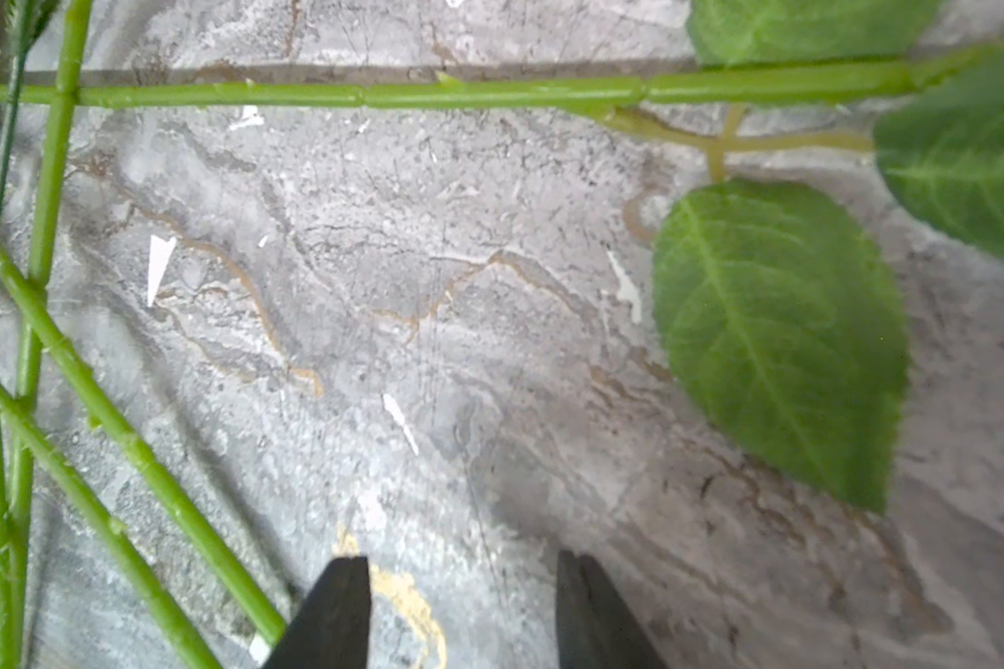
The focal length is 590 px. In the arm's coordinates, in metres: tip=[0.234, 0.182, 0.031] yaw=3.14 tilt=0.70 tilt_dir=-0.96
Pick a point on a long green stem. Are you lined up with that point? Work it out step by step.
Long green stem: pixel (163, 486)
Where the gripper would land if lowered straight down: (524, 535)
Gap right in the image ≈ -0.087 m
Gap up in the image ≈ 0.002 m
Image right, in the arm's axes = (cos(yaw), sin(yaw)) = (cos(3.14), sin(3.14)) = (-1.000, 0.002)
Image up, in the arm's axes = (-sin(yaw), cos(yaw)) = (-0.002, -1.000)
Move = gap right × image right + gap up × image up = -0.087 × (-1.000, 0.002) + 0.002 × (-0.002, -1.000) = (0.087, -0.002) m
Target = tip + move = (0.234, 0.182) + (0.087, -0.002) = (0.321, 0.180) m
Length of the move = √(0.087² + (-0.002)²) = 0.087 m
Lined up (within 0.02 m)? 0.087 ≥ 0.02, so no
